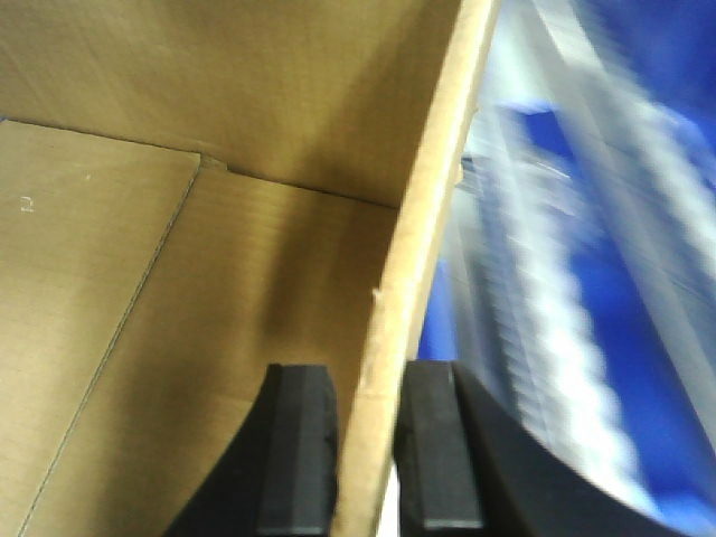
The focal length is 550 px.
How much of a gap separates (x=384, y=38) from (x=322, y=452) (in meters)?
0.18

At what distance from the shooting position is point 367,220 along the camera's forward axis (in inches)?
13.10

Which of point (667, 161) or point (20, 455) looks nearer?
point (20, 455)

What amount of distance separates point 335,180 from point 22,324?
7.43 inches

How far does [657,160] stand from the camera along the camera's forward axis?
52.5cm

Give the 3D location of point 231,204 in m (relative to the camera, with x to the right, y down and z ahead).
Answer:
(-0.076, -0.028, 0.333)

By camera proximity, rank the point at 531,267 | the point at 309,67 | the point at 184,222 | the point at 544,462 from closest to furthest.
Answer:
the point at 544,462 → the point at 309,67 → the point at 184,222 → the point at 531,267

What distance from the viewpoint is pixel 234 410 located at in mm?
284

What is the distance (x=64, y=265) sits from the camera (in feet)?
1.04

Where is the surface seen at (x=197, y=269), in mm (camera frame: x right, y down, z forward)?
(-90, 10, 312)

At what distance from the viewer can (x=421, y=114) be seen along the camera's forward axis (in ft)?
0.84

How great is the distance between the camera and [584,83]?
62.1 cm

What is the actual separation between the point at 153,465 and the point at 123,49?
20.2 centimetres

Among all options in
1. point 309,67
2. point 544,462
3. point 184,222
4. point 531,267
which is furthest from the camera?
point 531,267

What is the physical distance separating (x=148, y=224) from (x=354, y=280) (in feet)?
0.41

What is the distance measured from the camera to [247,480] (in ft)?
0.26

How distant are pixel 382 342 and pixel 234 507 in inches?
1.52

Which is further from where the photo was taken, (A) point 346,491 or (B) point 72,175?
(B) point 72,175

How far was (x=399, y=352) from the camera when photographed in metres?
0.10

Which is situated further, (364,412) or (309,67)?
(309,67)

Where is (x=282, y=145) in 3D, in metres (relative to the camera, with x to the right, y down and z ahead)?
(-0.042, -0.059, 0.310)

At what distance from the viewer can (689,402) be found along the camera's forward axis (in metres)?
0.38

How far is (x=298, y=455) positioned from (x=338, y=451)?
0.55 inches
